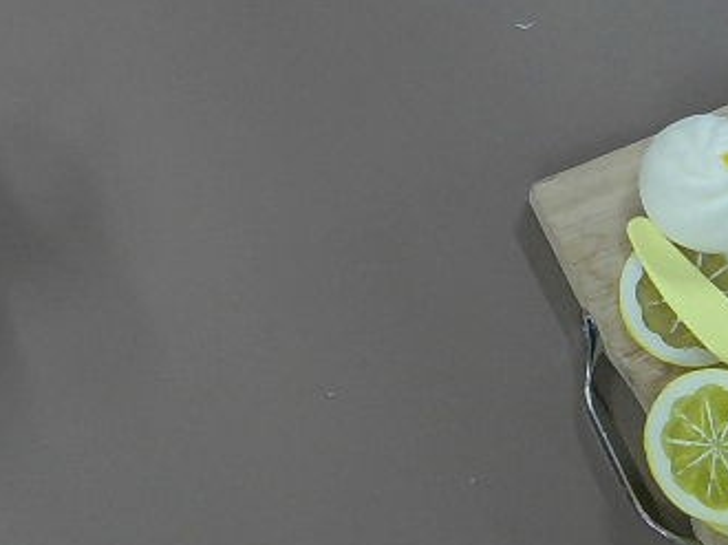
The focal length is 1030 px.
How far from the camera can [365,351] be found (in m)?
0.447

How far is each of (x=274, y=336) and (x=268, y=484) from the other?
2.43 inches

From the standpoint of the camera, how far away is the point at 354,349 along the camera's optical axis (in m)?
0.447

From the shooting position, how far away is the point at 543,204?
0.444m

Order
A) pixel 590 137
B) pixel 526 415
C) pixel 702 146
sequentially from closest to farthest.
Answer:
pixel 702 146 < pixel 526 415 < pixel 590 137

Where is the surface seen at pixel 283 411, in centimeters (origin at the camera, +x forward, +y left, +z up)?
(44.2, 3.4, -5.8)

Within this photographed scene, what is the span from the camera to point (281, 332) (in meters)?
0.451

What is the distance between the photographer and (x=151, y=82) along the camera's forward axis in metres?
0.485

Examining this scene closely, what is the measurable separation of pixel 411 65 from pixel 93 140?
0.506 ft

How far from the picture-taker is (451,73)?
1.571ft

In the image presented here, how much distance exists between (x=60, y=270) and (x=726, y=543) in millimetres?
300

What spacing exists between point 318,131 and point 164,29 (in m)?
0.095

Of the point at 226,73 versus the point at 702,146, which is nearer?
the point at 702,146

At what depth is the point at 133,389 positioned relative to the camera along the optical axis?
1.468ft

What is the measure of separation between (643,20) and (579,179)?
9.5 cm

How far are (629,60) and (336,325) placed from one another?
185 millimetres

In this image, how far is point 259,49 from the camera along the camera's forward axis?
487 millimetres

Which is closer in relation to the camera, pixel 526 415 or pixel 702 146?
pixel 702 146

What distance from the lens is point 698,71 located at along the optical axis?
1.552 feet

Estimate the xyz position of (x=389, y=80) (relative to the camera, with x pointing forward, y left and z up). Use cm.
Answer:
(47.9, -1.2, 9.1)

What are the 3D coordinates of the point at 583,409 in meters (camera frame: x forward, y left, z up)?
(0.436, -0.091, -0.056)

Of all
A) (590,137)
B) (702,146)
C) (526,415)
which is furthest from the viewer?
(590,137)

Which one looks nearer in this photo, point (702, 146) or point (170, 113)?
point (702, 146)
